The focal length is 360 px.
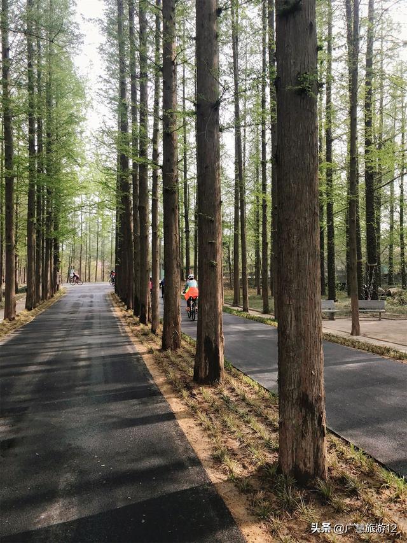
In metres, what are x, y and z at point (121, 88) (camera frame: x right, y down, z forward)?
(-3.43, -7.61, 14.88)

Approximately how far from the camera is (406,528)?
2547mm

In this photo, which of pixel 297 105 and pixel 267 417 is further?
pixel 267 417

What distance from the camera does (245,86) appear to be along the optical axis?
566 centimetres

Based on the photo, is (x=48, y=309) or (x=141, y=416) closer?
(x=141, y=416)

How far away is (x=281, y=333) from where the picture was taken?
3275 mm

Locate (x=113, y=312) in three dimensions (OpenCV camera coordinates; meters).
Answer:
(-4.63, 2.12, 18.36)

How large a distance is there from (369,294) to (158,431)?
49.6ft

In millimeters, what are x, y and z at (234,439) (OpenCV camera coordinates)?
(361, 1926, 4098)

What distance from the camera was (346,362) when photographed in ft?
24.4

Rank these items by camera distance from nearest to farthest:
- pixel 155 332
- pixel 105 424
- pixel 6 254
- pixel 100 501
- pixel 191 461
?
pixel 100 501 → pixel 191 461 → pixel 105 424 → pixel 155 332 → pixel 6 254

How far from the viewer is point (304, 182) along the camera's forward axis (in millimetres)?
3189

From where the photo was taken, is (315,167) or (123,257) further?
(123,257)

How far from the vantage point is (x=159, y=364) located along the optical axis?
7.69 meters

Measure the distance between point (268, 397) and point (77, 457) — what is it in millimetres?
2831

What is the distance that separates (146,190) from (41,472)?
11409 mm

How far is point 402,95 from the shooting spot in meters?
10.0

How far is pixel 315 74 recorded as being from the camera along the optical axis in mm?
3129

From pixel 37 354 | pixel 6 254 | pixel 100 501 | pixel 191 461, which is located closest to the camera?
pixel 100 501

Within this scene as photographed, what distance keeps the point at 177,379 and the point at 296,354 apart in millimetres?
3691

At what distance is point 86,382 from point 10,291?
9358 mm

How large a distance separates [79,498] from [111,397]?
8.76 ft

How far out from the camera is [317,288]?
320 centimetres
